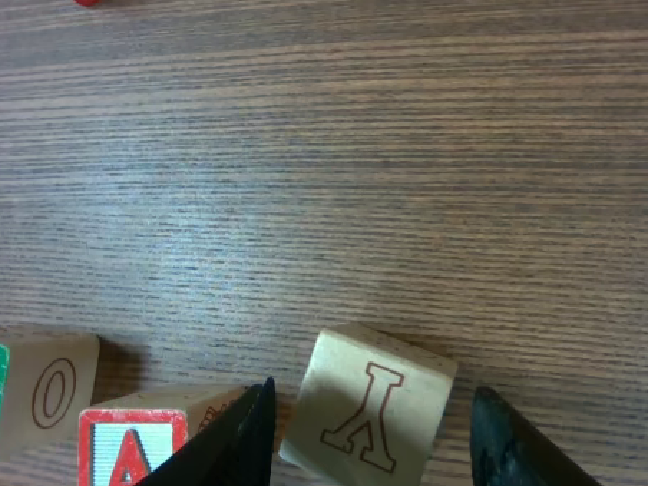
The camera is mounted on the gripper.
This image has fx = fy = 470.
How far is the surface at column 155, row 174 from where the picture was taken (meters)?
0.155 meters
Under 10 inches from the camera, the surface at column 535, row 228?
yes
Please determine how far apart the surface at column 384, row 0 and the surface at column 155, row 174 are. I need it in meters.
0.090 meters
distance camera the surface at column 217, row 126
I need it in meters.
0.150 meters
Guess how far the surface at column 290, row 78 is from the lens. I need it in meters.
0.144 meters
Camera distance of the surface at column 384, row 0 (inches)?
5.4 inches
